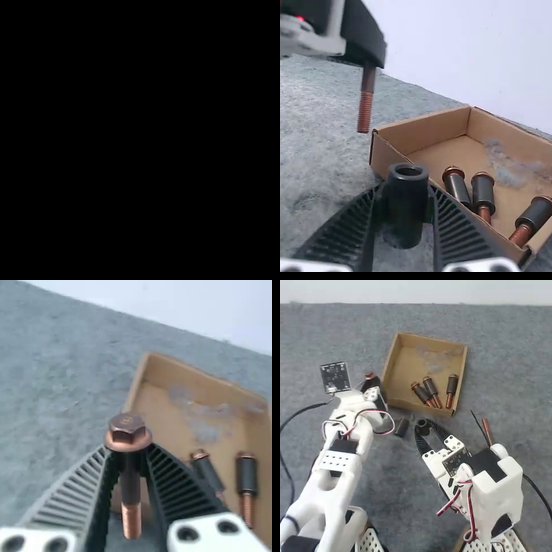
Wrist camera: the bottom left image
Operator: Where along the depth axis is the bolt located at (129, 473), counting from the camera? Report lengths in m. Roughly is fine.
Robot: The bolt located at (129, 473) sits about 0.12 m away.
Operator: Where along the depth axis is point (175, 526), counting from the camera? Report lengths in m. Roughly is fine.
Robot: Point (175, 526) sits about 0.07 m away.
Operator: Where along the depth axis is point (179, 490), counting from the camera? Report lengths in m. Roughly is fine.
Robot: Point (179, 490) sits about 0.09 m away.
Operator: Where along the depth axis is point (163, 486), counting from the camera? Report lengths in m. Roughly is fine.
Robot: Point (163, 486) sits about 0.09 m away.
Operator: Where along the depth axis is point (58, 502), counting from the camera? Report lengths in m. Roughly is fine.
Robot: Point (58, 502) sits about 0.09 m away.
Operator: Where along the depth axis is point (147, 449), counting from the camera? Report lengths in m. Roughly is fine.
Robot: Point (147, 449) sits about 0.11 m away.
